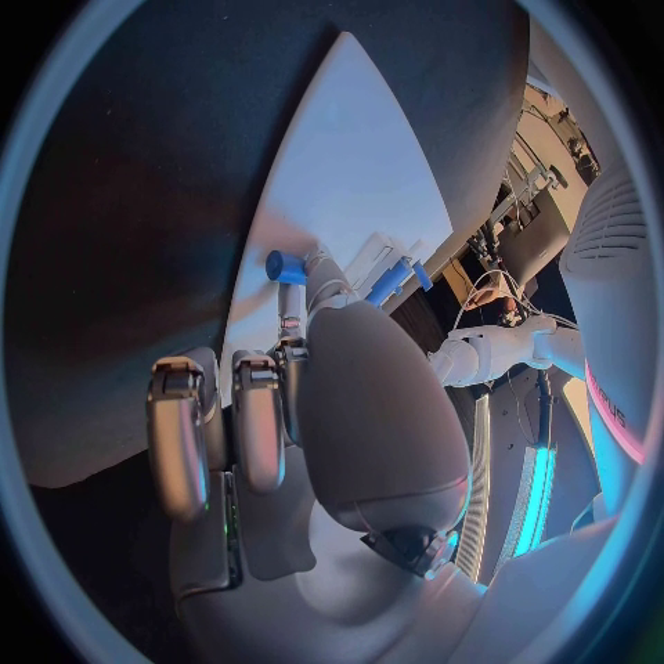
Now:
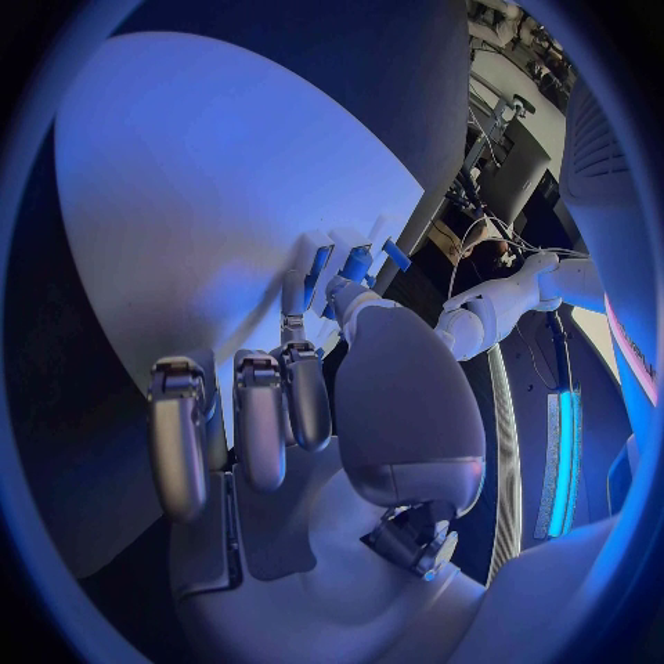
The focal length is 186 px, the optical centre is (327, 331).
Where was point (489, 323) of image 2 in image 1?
[484, 360]
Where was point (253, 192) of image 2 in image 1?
[369, 191]
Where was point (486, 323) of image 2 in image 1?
[482, 359]
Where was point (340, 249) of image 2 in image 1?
[393, 253]
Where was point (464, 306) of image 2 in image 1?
[465, 339]
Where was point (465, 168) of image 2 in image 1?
[490, 220]
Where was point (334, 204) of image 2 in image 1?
[398, 219]
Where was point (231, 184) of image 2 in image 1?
[363, 181]
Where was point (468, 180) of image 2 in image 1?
[490, 233]
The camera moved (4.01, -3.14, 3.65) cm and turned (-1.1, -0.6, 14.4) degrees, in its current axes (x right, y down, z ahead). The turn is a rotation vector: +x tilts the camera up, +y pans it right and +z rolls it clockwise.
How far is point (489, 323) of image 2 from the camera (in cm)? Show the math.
Same point in image 1: (484, 360)
Lens distortion: too large to triangulate
Depth by eye ≈ 29.4 cm
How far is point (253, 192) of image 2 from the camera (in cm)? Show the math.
Same point in image 1: (369, 191)
Lens distortion: too large to triangulate
Depth by eye ≈ 6.7 cm
